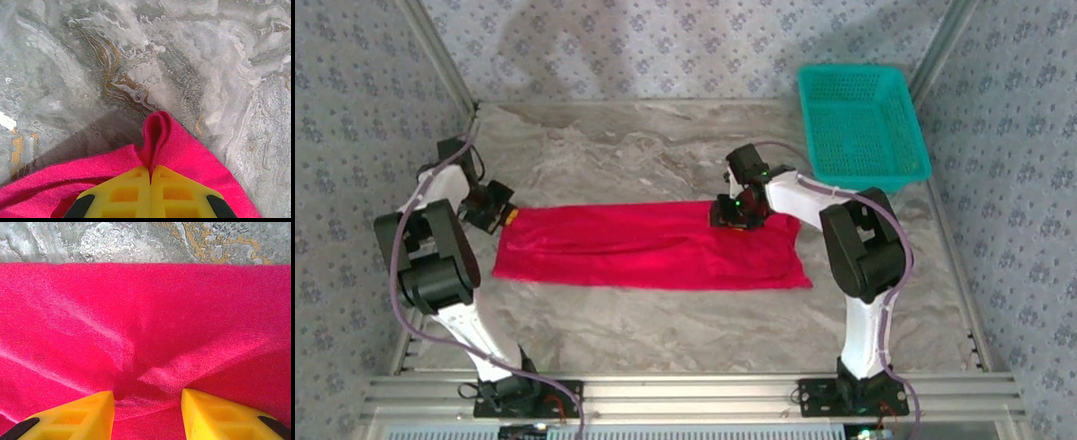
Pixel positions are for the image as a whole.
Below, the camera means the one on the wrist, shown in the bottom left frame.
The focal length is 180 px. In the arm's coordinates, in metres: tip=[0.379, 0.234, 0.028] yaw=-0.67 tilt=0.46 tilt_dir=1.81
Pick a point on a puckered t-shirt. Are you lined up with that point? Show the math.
Puckered t-shirt: pixel (145, 312)
Where the gripper would land: (149, 396)
Offset right in the picture: about 0.001 m
Offset up in the picture: about 0.045 m
Picture right, in the arm's axes = (cos(yaw), sin(yaw)) = (cos(-0.67), sin(-0.67)) = (0.784, -0.621)
Picture up, in the arm's axes = (-sin(yaw), cos(yaw)) = (0.621, 0.784)
Move = offset right * picture right + offset up * picture up = 0.001 * (0.784, -0.621) + 0.045 * (0.621, 0.784) = (0.029, 0.035) m
Goal = tip + move = (0.379, 0.234) + (0.029, 0.035) = (0.408, 0.269) m
Distance to move = sqrt(0.029^2 + 0.035^2) = 0.045 m
Lined up (within 0.02 m)? 0.045 >= 0.02, so no
